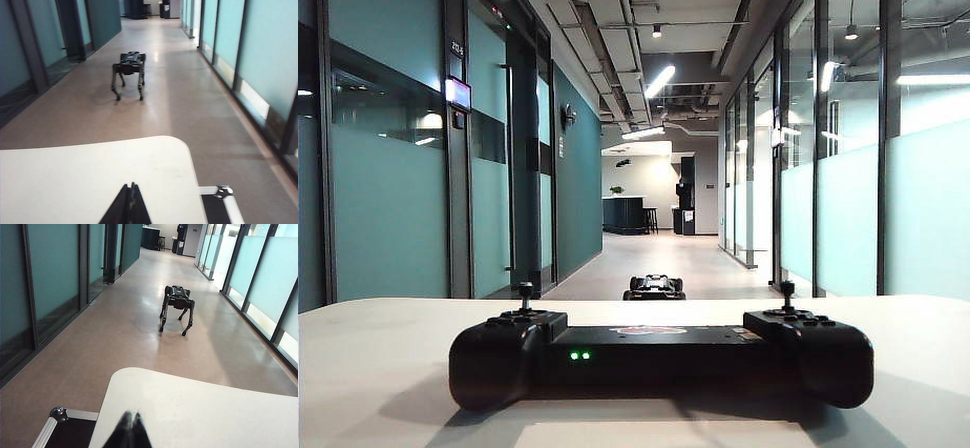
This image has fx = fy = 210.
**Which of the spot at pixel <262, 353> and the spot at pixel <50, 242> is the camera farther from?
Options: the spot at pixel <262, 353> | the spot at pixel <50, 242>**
the spot at pixel <262, 353>

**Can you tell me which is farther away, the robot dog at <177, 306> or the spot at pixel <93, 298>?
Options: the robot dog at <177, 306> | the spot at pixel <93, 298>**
the spot at pixel <93, 298>

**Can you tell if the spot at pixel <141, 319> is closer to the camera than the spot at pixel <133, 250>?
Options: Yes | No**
Yes

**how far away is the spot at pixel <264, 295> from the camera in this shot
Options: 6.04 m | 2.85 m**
2.85 m

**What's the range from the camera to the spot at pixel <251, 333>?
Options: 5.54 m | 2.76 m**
2.76 m

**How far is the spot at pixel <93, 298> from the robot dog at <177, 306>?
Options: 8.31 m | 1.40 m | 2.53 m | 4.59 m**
1.40 m

